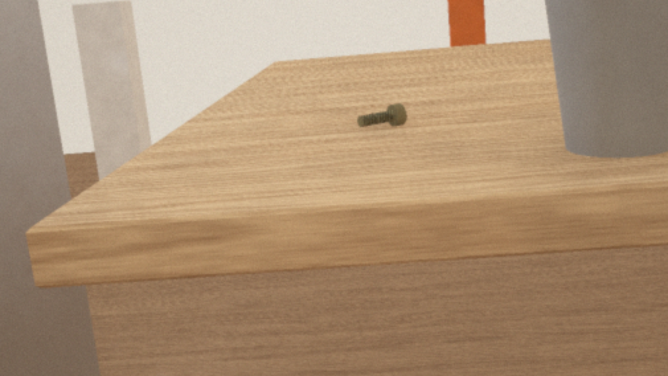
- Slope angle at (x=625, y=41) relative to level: 84°
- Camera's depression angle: 14°
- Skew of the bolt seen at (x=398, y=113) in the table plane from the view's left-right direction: 29°
